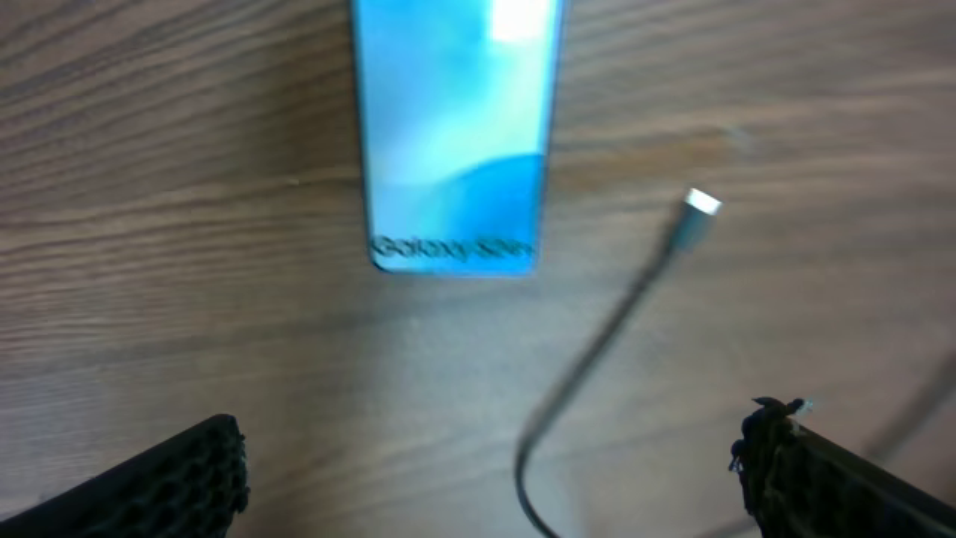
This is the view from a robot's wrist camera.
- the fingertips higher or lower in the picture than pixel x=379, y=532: higher
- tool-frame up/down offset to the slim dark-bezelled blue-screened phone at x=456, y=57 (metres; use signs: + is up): +0.064
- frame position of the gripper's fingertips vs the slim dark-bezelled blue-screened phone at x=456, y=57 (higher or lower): lower
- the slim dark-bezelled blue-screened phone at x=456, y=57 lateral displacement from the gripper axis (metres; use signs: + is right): -0.008
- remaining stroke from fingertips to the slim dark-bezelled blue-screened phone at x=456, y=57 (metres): 0.125
